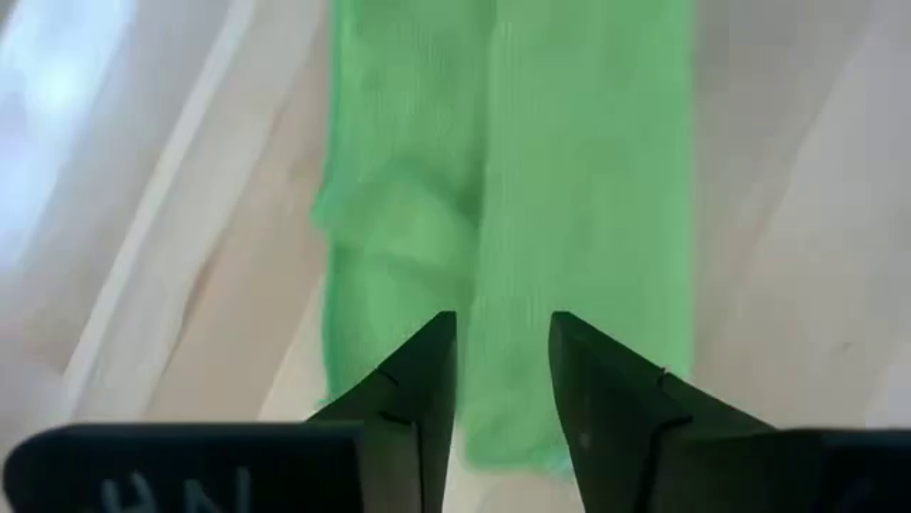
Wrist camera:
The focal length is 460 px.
Projected onto the approach axis, the distance from the fingertips to the green towel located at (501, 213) comes to 2.7 in.
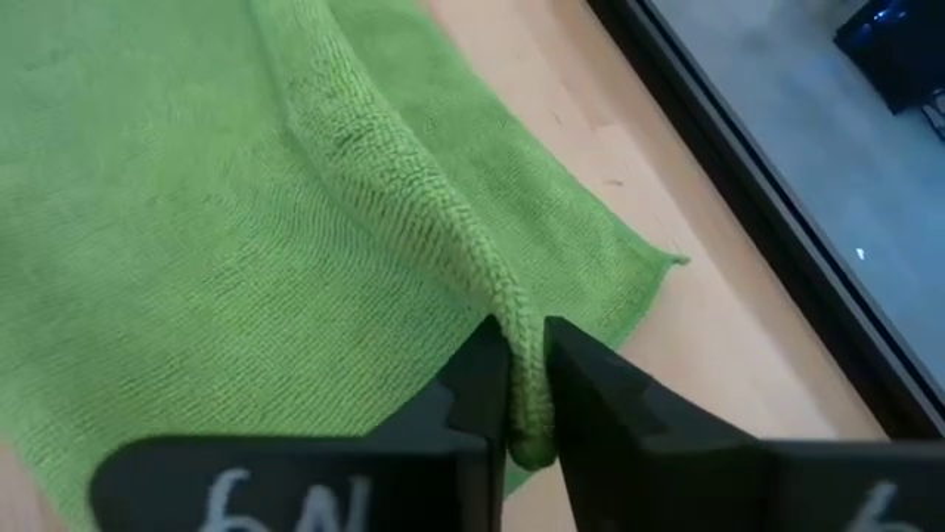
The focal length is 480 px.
Projected onto the approach axis, the distance from the fingertips to the green towel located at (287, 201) comes to 2.9 in.
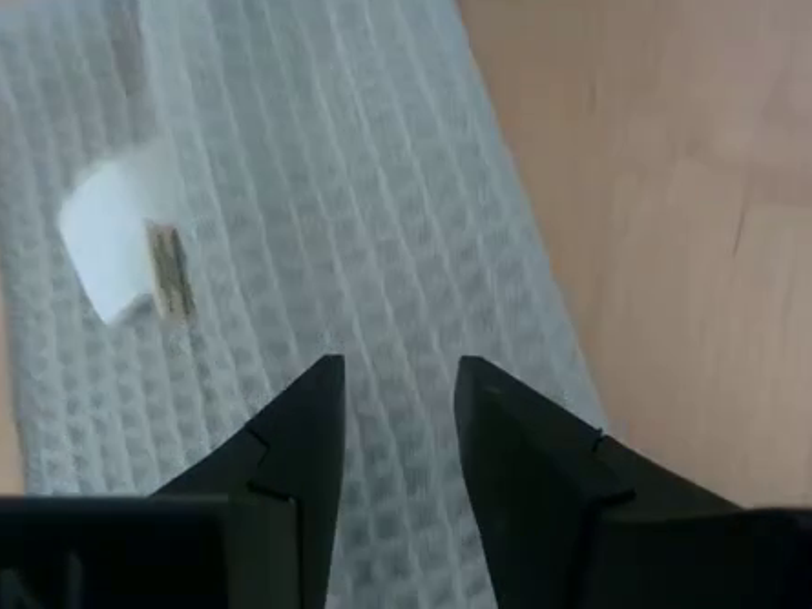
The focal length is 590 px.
Projected onto the approach axis, the distance from the fingertips to the grey towel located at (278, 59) comes to 2.5 in.
